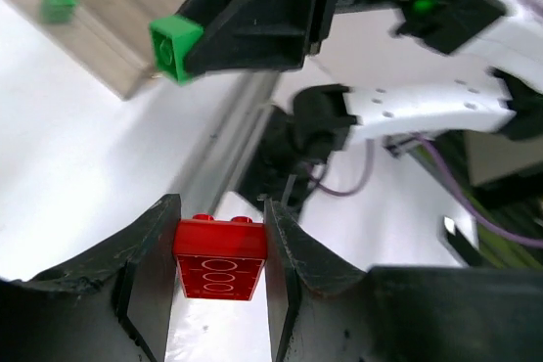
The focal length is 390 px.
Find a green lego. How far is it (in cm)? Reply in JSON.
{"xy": [174, 33], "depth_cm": 22.5}
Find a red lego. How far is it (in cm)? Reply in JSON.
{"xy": [220, 255], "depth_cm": 12.7}
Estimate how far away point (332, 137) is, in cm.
47.2
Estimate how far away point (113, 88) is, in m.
0.475
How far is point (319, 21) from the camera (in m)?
0.250
